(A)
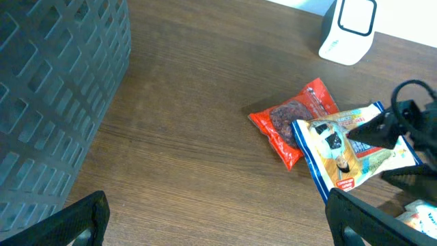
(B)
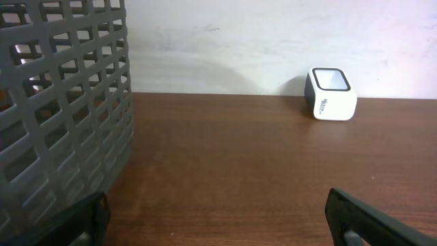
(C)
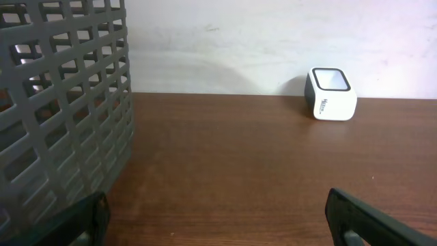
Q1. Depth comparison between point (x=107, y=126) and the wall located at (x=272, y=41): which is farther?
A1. For point (x=107, y=126) versus the wall located at (x=272, y=41), the deeper object is the wall located at (x=272, y=41).

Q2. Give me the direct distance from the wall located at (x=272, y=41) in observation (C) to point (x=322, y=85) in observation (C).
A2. The distance of the wall located at (x=272, y=41) in observation (C) from point (x=322, y=85) in observation (C) is about 0.17 m.

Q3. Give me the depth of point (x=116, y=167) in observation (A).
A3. Seen from the camera, point (x=116, y=167) in observation (A) lies at a depth of 0.34 m.

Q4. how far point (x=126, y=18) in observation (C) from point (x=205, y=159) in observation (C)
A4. The actual distance between point (x=126, y=18) in observation (C) and point (x=205, y=159) in observation (C) is close to 0.42 m.

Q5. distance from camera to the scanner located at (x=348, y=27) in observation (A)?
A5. The estimated depth of the scanner located at (x=348, y=27) in observation (A) from the camera is 0.44 m.

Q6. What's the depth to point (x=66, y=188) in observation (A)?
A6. The distance between the lens and point (x=66, y=188) in observation (A) is 0.29 m.

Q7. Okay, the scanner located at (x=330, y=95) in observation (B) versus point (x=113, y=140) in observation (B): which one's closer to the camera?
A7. Looking at the scanner located at (x=330, y=95) in observation (B) and point (x=113, y=140) in observation (B), what sits nearer the lens is point (x=113, y=140) in observation (B).

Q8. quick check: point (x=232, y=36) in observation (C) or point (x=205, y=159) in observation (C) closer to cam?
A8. Between point (x=232, y=36) in observation (C) and point (x=205, y=159) in observation (C), the lens is nearest to point (x=205, y=159) in observation (C).

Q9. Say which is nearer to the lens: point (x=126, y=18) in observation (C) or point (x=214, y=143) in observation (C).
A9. For point (x=126, y=18) in observation (C) versus point (x=214, y=143) in observation (C), closer to the camera is point (x=214, y=143) in observation (C).

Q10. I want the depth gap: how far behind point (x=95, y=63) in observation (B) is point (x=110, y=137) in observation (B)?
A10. How much farther point (x=110, y=137) in observation (B) is than point (x=95, y=63) in observation (B) from the camera: 0.06 m.

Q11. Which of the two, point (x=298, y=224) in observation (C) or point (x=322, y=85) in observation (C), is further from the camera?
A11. Of the two, point (x=298, y=224) in observation (C) and point (x=322, y=85) in observation (C), the farther is point (x=322, y=85) in observation (C).

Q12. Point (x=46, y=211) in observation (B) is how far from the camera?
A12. Looking through the camera, point (x=46, y=211) in observation (B) is about 0.19 m away.

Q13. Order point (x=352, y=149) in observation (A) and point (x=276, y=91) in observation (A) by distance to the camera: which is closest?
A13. In the depth comparison of point (x=352, y=149) in observation (A) and point (x=276, y=91) in observation (A), the closer one is point (x=352, y=149) in observation (A).

